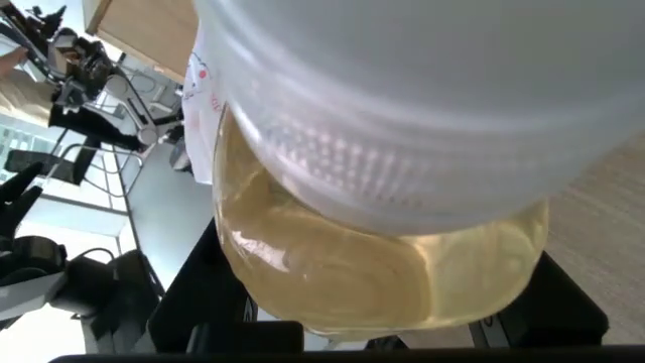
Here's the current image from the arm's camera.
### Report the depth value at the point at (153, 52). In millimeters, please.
812

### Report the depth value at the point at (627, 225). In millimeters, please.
250

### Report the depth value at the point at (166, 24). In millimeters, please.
792

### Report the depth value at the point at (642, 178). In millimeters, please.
254

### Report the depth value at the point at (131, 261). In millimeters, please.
585

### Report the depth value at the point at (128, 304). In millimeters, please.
523

